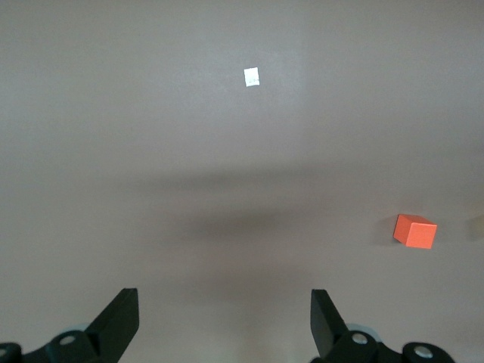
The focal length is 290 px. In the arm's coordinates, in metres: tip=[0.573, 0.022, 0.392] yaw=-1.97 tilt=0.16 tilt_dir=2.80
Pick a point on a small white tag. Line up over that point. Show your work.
Small white tag: at (251, 73)
Where the gripper would land: (236, 165)
Error right in the image ≈ 0.030 m
Error up in the image ≈ 0.163 m
Image right, in the arm's axes = (cos(yaw), sin(yaw)) = (cos(-1.97), sin(-1.97)) = (-0.389, -0.921)
Image up, in the arm's axes = (-sin(yaw), cos(yaw)) = (0.921, -0.389)
Move = error right × image right + error up × image up = 0.030 × (-0.389, -0.921) + 0.163 × (0.921, -0.389) = (0.138, -0.091) m
New position = tip + move = (0.573, 0.022) + (0.138, -0.091) = (0.711, -0.069) m
Length of the move = √(0.138² + (-0.091)²) = 0.165 m
Already lined up (within 0.02 m)? 0.165 ≥ 0.02, so no
